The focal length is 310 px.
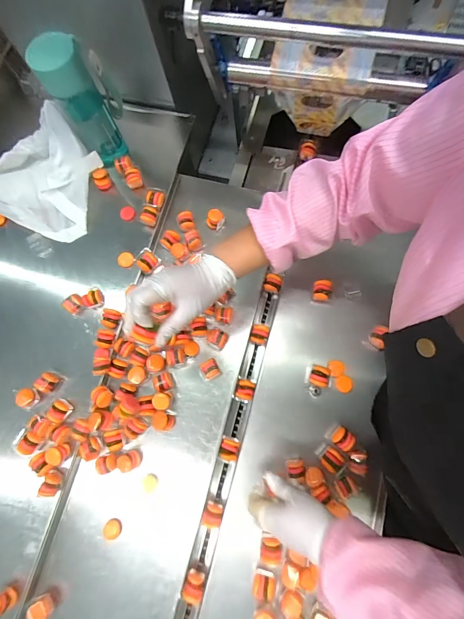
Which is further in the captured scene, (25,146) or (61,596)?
(25,146)

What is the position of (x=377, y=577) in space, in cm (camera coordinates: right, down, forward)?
(14.0, 25.8, 30.1)

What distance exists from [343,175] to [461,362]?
0.754ft

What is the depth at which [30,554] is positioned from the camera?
1.630 ft

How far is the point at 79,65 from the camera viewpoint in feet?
1.582

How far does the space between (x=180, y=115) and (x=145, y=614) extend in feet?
3.011

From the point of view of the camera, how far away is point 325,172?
371 millimetres

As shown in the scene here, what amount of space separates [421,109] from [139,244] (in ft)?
1.803

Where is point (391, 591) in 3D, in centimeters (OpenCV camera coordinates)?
(14.8, 26.2, 29.0)

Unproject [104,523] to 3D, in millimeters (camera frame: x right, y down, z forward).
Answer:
(-210, 353, 516)

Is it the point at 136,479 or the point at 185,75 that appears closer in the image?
the point at 136,479

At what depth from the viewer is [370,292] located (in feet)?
1.873

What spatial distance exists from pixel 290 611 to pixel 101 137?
84.7cm

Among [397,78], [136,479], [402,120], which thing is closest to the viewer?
[402,120]

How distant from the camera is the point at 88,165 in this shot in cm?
60.7

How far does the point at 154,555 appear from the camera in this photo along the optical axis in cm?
49.6

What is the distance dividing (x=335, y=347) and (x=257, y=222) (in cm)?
31.0

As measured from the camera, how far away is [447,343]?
23.1 centimetres

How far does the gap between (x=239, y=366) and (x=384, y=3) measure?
61.5cm

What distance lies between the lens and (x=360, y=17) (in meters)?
0.487

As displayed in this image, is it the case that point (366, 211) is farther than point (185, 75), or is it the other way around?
point (185, 75)

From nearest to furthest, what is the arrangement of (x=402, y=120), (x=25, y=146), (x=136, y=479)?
(x=402, y=120) → (x=136, y=479) → (x=25, y=146)

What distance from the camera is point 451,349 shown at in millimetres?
228
